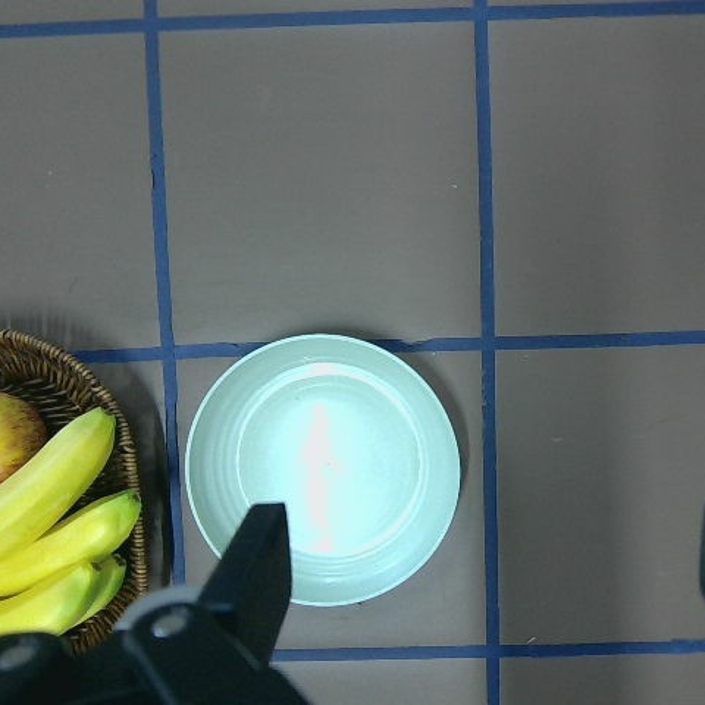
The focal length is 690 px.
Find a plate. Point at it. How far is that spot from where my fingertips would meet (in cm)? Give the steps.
Where the fingertips would meet: at (494, 516), depth ≈ 15.9 cm
Plate: at (320, 425), depth ≈ 51.1 cm
Ahead = object depth - fingertip depth = 51.1 - 15.9 = 35.2 cm
Right of the fingertips ≈ -10.4 cm
Down from the fingertips ≈ 1.7 cm
Straight-line distance = √(ahead² + right² + down²) = √(35.2² + (-10.4)² + 1.7²) = 36.7 cm
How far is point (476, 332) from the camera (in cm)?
51.0
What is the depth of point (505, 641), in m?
0.526
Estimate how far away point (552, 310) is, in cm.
50.8
